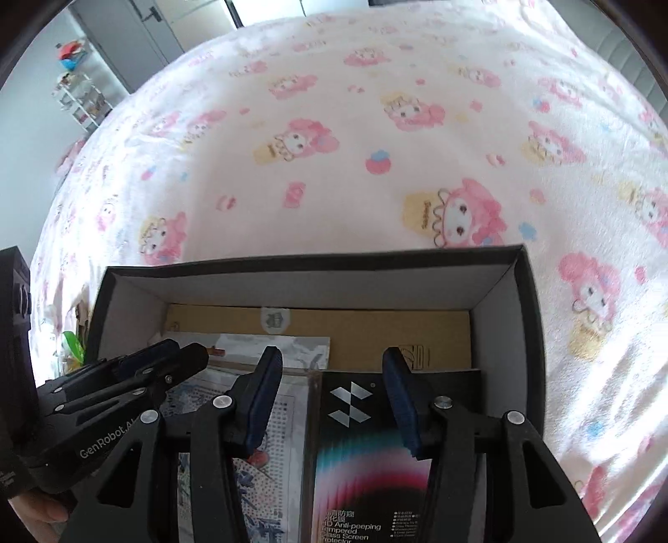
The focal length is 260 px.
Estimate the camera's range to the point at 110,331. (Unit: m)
Around 0.174 meters.

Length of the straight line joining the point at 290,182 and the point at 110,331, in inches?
Around 9.8 inches.

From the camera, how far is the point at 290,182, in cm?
Around 27.7 centimeters.

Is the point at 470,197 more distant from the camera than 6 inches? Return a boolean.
True

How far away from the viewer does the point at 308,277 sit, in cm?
Around 14.6 centimeters.

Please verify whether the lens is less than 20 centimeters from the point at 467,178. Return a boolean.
False

